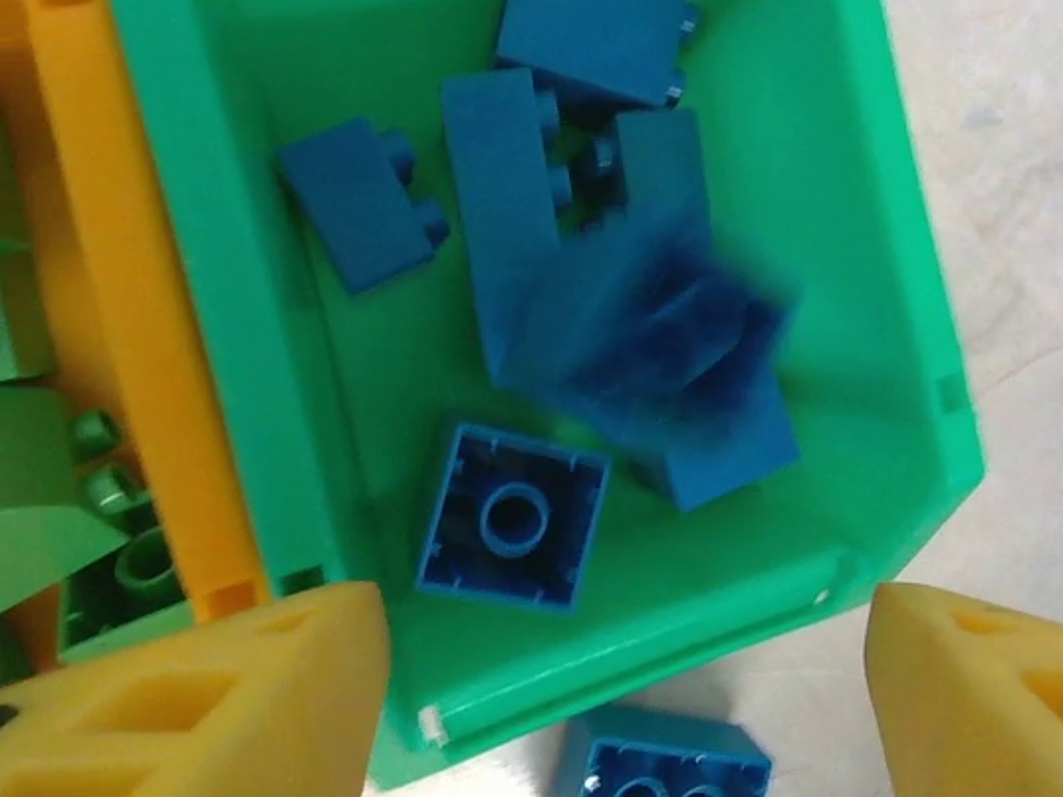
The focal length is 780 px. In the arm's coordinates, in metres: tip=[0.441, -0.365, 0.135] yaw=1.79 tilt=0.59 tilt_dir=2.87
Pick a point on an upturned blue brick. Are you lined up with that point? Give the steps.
Upturned blue brick: pixel (514, 520)
Spot straight below the gripper: (530, 528)
Error right in the picture ~ -0.003 m
Error up in the picture ~ 0.001 m
Picture right, in the arm's axes = (cos(yaw), sin(yaw)) = (cos(1.79), sin(1.79)) = (-0.217, 0.976)
Picture up, in the arm's axes = (-sin(yaw), cos(yaw)) = (-0.976, -0.217)
Move = error right * picture right + error up * picture up = -0.003 * (-0.217, 0.976) + 0.001 * (-0.976, -0.217) = (0.000, -0.003) m
Target = tip + move = (0.441, -0.365) + (0.000, -0.003) = (0.441, -0.368) m
Distance to move = sqrt(0.000**2 + (-0.003)**2) = 0.003 m
Lined up (within 0.02 m)? 0.003 < 0.02, so yes
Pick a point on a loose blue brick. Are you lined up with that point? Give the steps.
Loose blue brick: pixel (663, 772)
Spot straight below the gripper: (530, 528)
Error right in the picture ~ 0.036 m
Error up in the picture ~ -0.067 m
Picture right, in the arm's axes = (cos(yaw), sin(yaw)) = (cos(1.79), sin(1.79)) = (-0.217, 0.976)
Picture up, in the arm's axes = (-sin(yaw), cos(yaw)) = (-0.976, -0.217)
Move = error right * picture right + error up * picture up = 0.036 * (-0.217, 0.976) + (-0.067) * (-0.976, -0.217) = (0.058, 0.050) m
Target = tip + move = (0.441, -0.365) + (0.058, 0.050) = (0.499, -0.315) m
Distance to move = sqrt(0.058**2 + 0.050**2) = 0.077 m
Lined up (within 0.02 m)? 0.077 >= 0.02, so no
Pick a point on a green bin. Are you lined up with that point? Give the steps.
Green bin: pixel (236, 250)
Spot straight below the gripper: (530, 528)
Error right in the picture ~ -0.048 m
Error up in the picture ~ 0.048 m
Picture right, in the arm's axes = (cos(yaw), sin(yaw)) = (cos(1.79), sin(1.79)) = (-0.217, 0.976)
Picture up, in the arm's axes = (-sin(yaw), cos(yaw)) = (-0.976, -0.217)
Move = error right * picture right + error up * picture up = -0.048 * (-0.217, 0.976) + 0.048 * (-0.976, -0.217) = (-0.036, -0.057) m
Target = tip + move = (0.441, -0.365) + (-0.036, -0.057) = (0.405, -0.422) m
Distance to move = sqrt((-0.036)**2 + (-0.057)**2) = 0.067 m
Lined up (within 0.02 m)? 0.067 >= 0.02, so no
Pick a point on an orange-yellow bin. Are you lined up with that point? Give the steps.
Orange-yellow bin: pixel (98, 250)
Spot straight below the gripper: (530, 528)
Error right in the picture ~ -0.065 m
Error up in the picture ~ 0.047 m
Picture right, in the arm's axes = (cos(yaw), sin(yaw)) = (cos(1.79), sin(1.79)) = (-0.217, 0.976)
Picture up, in the arm's axes = (-sin(yaw), cos(yaw)) = (-0.976, -0.217)
Move = error right * picture right + error up * picture up = -0.065 * (-0.217, 0.976) + 0.047 * (-0.976, -0.217) = (-0.032, -0.074) m
Target = tip + move = (0.441, -0.365) + (-0.032, -0.074) = (0.409, -0.439) m
Distance to move = sqrt((-0.032)**2 + (-0.074)**2) = 0.081 m
Lined up (within 0.02 m)? 0.081 >= 0.02, so no
